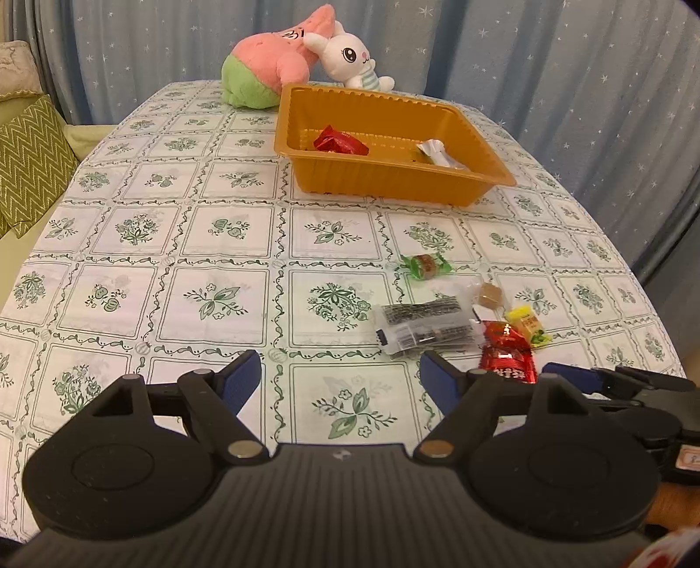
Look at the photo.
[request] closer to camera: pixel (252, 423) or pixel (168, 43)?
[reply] pixel (252, 423)
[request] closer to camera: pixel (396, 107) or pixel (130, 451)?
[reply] pixel (130, 451)
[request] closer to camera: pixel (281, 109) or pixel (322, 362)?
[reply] pixel (322, 362)
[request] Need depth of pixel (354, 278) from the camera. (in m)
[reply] about 0.281 meters
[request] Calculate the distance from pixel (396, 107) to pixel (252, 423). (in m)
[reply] about 0.452 meters
